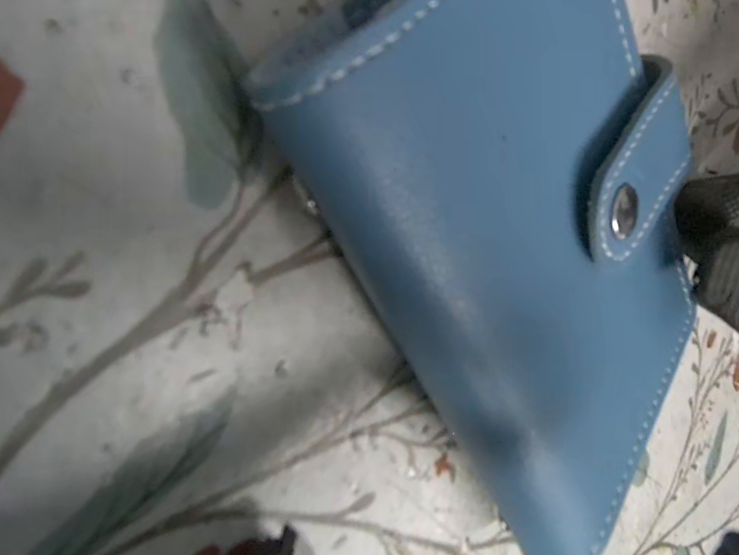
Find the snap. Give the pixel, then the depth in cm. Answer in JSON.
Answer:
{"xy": [626, 206], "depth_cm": 11.7}

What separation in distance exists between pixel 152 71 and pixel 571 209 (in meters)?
0.067

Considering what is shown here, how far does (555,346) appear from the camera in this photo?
111 mm

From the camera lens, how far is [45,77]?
0.075m

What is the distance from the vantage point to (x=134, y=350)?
8.7cm

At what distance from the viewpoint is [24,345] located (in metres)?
0.080

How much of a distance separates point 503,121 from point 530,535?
68 millimetres

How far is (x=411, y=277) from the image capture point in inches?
3.57

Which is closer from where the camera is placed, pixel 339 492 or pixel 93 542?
pixel 93 542

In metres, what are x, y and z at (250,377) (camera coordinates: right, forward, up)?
(-0.015, 0.098, -0.012)

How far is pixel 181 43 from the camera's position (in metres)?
0.082

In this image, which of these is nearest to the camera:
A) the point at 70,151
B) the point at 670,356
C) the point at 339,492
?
the point at 70,151

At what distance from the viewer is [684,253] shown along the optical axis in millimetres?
141

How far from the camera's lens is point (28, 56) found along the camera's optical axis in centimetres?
7.4

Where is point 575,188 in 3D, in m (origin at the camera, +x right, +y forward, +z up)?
(0.036, 0.109, 0.014)

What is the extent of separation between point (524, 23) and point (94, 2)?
5.7 centimetres

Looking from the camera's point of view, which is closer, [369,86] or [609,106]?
[369,86]

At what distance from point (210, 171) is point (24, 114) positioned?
0.020m
